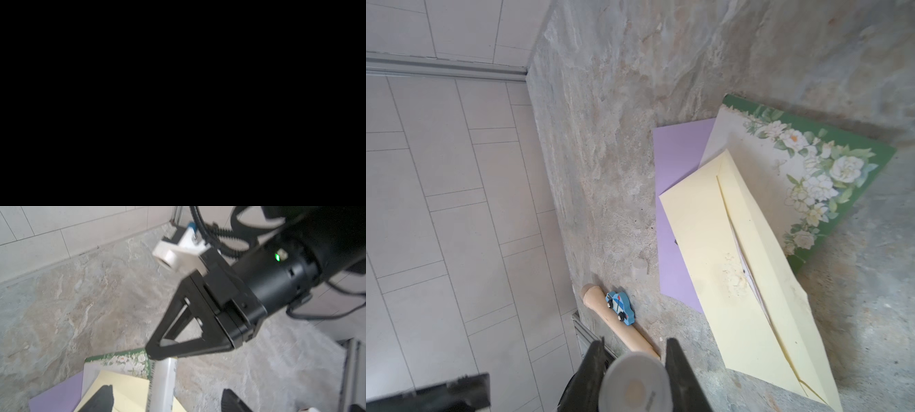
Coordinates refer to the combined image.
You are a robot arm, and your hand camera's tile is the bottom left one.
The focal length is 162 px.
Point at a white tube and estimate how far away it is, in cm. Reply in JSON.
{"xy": [161, 399], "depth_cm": 14.6}
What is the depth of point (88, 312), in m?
0.386
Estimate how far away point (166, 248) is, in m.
0.191
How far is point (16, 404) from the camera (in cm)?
26.6
